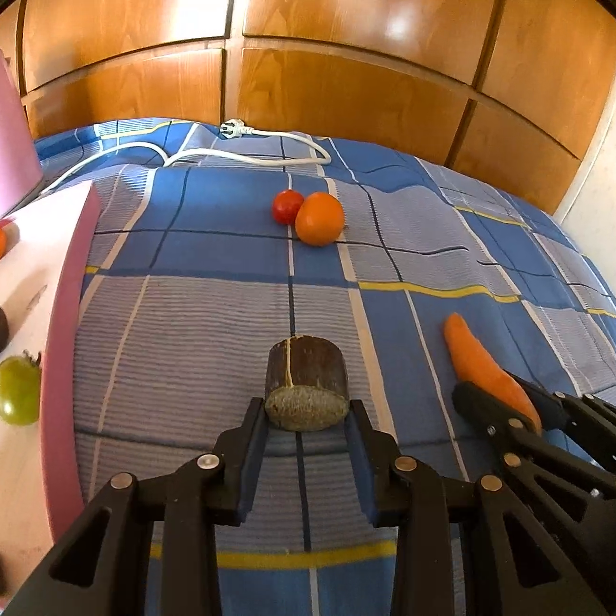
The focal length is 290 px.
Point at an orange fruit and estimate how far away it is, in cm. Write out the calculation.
Location: (319, 223)
Endpoints: (299, 210), (341, 231)
Size in pixels = √((341 - 299)² + (231 - 210)²) = 47 px
True size ≈ 3.3 cm
Distance = focal length · true size / size in pixels = 290 · 3.3 / 47 = 20.4 cm
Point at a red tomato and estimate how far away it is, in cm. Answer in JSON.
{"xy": [285, 208], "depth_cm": 20.8}
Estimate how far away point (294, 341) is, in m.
0.12
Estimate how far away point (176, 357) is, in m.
0.13
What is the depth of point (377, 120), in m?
0.35
